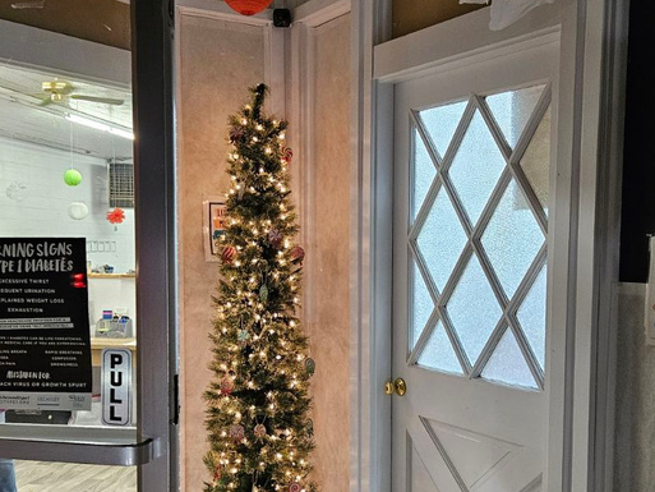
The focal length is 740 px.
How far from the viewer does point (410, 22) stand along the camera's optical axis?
2.83 meters

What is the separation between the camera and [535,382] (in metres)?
2.31

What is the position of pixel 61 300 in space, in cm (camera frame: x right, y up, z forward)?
(-51, -11, 144)

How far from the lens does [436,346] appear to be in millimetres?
2744

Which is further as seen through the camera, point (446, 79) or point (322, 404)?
point (322, 404)

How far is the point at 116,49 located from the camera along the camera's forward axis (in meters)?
1.42

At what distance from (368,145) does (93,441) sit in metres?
1.82

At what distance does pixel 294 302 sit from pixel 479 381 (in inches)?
36.3

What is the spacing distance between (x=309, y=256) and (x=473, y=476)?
1.23 metres

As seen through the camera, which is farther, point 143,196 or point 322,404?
point 322,404

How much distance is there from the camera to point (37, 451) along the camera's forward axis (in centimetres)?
138

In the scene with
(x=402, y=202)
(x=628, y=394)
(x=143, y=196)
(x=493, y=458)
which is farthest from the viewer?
(x=402, y=202)

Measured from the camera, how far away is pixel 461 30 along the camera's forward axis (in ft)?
8.30

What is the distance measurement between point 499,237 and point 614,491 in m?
0.88

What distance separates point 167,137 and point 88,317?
15.0 inches

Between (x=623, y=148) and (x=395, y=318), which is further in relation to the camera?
(x=395, y=318)

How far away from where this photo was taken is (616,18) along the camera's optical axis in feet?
6.56

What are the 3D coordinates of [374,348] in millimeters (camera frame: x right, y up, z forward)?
(190, -408, 2917)

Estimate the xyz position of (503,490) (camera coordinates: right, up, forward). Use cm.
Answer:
(59, -81, 241)

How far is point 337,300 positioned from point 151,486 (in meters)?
1.82

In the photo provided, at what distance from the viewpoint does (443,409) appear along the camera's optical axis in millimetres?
2669

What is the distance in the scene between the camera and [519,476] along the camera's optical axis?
2.36 m

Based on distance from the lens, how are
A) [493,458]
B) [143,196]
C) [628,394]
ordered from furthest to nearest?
[493,458], [628,394], [143,196]
